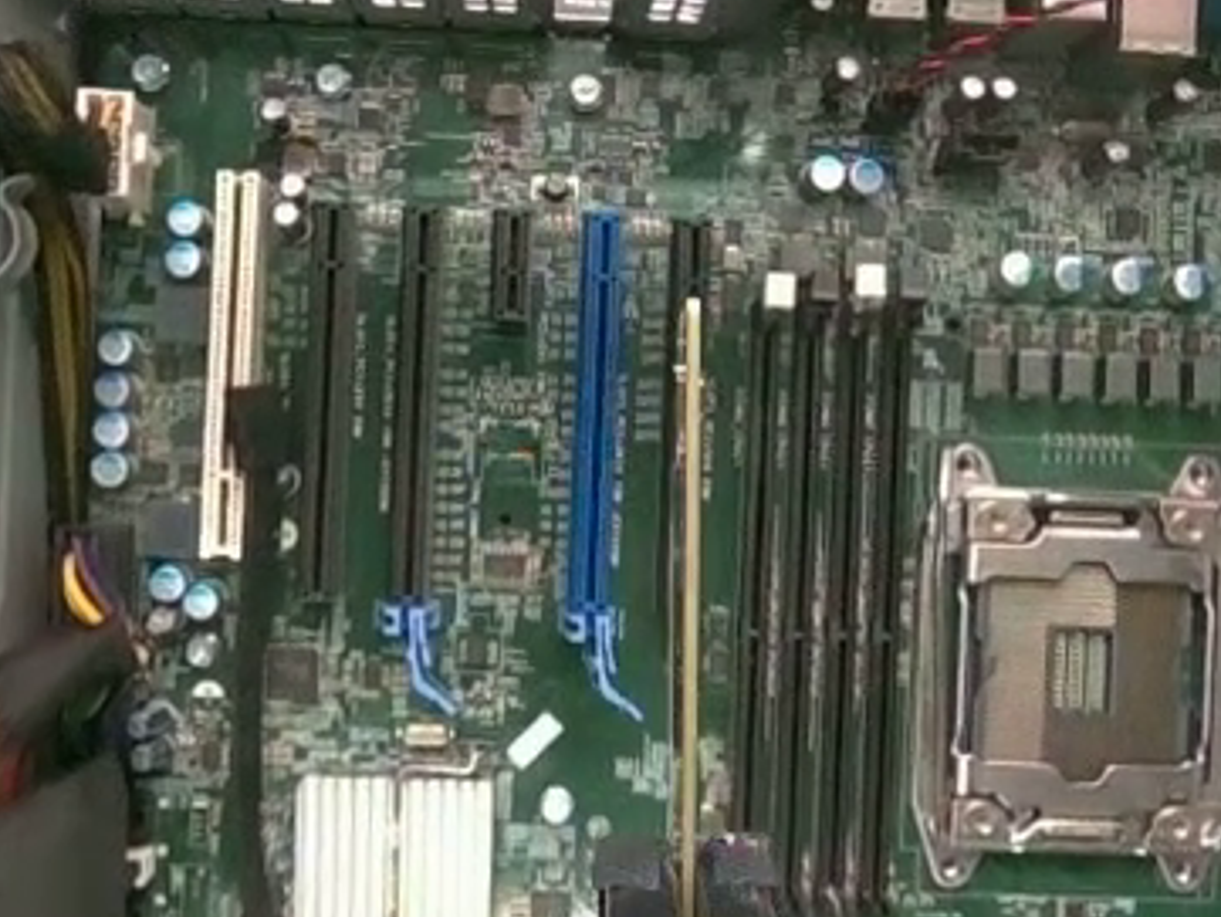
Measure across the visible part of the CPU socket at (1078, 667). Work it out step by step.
Physical size: about 8.4 cm
Edge pixels: (1074, 854), (1082, 492)
Size in the image = sqrt((1082 - 1074)^2 + (854 - 492)^2) = 362 px
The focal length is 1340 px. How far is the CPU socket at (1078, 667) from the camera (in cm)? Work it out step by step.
Depth = focal length * physical size / size in the image = 1340 * 8.4 / 362 = 31.1 cm
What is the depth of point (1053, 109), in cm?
31.5
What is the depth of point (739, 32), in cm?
30.8
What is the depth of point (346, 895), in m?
0.298
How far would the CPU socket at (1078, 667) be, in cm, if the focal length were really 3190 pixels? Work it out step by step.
Depth = focal length * physical size / size in the image = 3190 * 8.4 / 362 = 74.0 cm
